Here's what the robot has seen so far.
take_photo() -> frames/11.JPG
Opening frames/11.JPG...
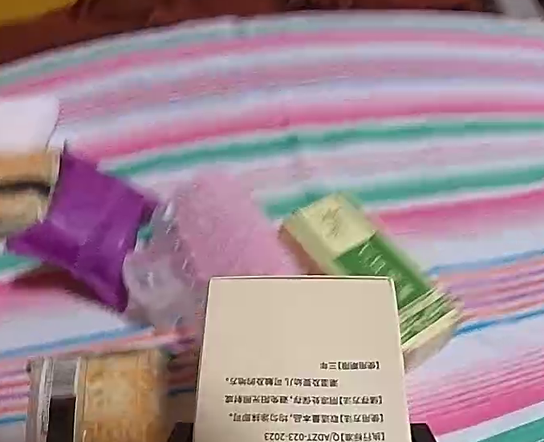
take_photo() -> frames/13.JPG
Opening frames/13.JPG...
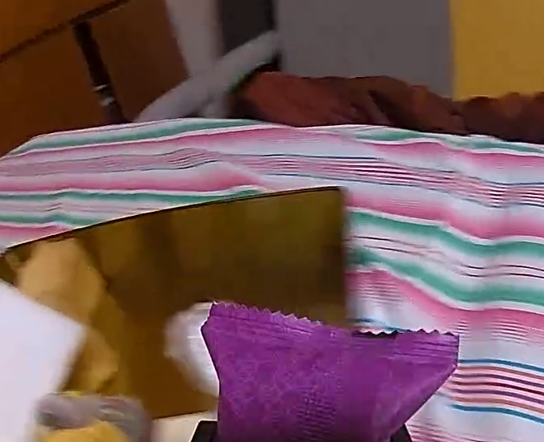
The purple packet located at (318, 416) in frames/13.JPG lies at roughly 0.090 meters from the camera.
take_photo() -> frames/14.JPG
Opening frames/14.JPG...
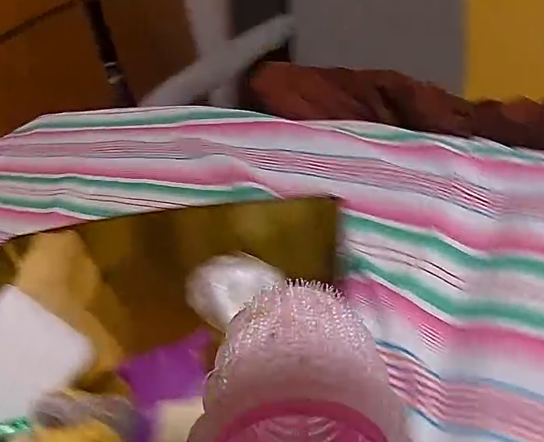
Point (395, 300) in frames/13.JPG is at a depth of 0.274 meters.
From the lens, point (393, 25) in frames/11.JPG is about 0.376 meters away.
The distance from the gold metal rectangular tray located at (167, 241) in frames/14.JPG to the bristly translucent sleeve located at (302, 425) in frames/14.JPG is 0.290 meters.
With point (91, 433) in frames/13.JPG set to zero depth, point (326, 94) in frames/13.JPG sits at 0.426 meters.
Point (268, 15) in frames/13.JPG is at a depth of 1.114 meters.
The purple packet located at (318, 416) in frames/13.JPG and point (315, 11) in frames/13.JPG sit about 1.014 meters from each other.
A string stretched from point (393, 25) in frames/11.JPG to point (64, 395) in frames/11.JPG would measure 0.357 meters.
